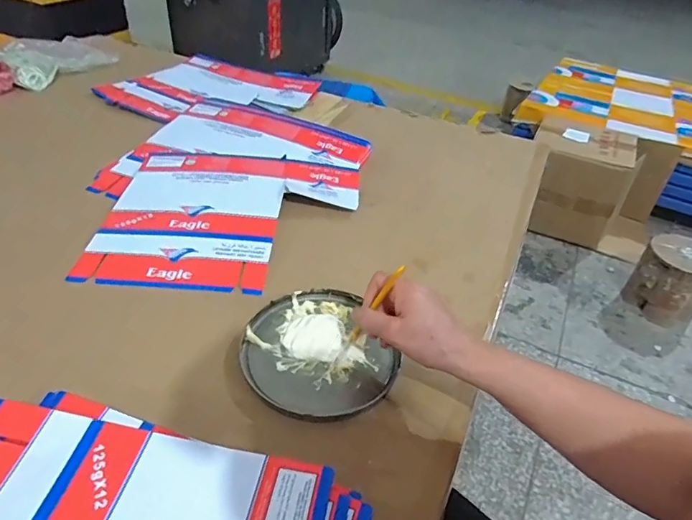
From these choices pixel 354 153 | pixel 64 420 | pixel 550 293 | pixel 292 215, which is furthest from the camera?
pixel 550 293

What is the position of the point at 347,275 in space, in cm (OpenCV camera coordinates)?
(0.2, 2.0, 60.0)

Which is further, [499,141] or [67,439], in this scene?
[499,141]

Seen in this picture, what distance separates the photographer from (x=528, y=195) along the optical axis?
2.573 ft

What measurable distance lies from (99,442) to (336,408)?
20.4 cm

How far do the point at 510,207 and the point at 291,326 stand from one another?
0.42 m

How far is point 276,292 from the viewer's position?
0.57 meters

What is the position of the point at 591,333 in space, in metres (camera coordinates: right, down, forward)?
(0.818, 0.245, 1.571)

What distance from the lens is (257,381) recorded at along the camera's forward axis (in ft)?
1.55

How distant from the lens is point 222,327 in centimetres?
52.6

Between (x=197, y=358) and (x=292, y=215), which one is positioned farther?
(x=292, y=215)

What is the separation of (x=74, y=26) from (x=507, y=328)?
2.09 metres

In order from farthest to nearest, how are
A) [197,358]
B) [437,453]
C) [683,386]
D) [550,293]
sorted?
[550,293]
[683,386]
[197,358]
[437,453]

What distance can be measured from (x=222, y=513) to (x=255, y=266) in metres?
0.31

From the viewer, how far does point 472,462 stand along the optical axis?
3.856ft

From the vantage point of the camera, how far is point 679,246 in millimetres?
1605

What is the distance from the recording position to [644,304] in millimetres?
1637

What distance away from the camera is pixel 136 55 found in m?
1.14

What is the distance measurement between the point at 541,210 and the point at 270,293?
1624 millimetres

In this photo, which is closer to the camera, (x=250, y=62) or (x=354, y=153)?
(x=354, y=153)

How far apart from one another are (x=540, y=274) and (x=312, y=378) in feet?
5.05

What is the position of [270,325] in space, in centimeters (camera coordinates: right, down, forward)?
(-8.4, 7.4, 53.0)

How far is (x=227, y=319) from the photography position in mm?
534
